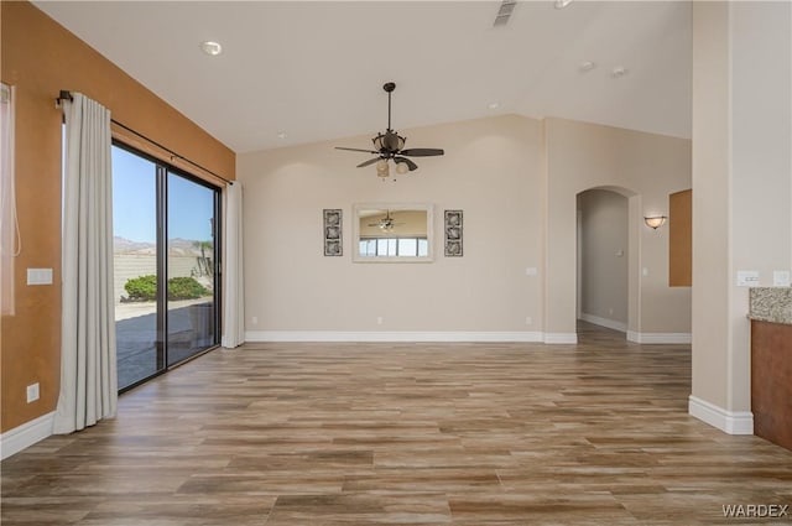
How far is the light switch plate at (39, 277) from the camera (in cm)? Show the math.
Endpoints: (26, 276), (52, 276)
Real size ≈ 19.8 cm
Size in pixels = 52 - 26 = 26 px
Focal length ≈ 360 px
Depth = focal length * real size / size in pixels = 360 * 19.8 / 26 = 274.2 cm
